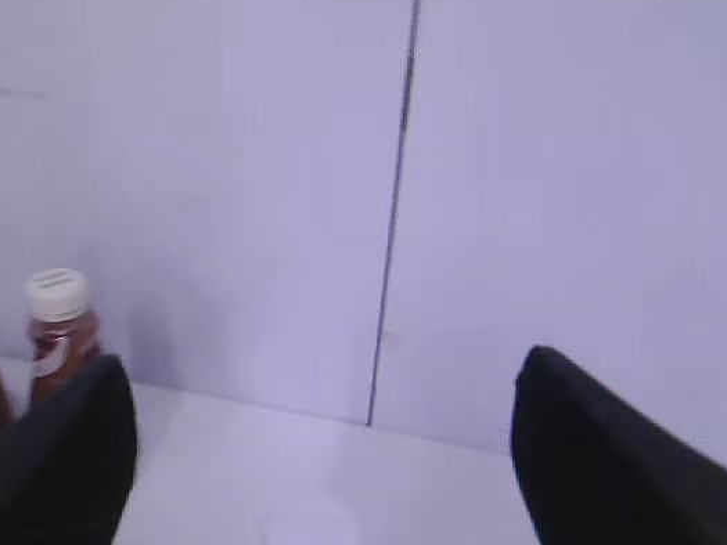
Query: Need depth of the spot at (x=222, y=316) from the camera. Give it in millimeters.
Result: 496 mm
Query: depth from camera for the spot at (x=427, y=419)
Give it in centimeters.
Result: 49.8 cm
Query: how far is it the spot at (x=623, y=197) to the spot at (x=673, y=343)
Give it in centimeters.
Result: 10.3 cm
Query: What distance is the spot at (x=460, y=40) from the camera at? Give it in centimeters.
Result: 36.7 cm
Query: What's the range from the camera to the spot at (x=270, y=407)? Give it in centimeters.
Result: 52.5 cm
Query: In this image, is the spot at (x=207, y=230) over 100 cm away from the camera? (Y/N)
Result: N
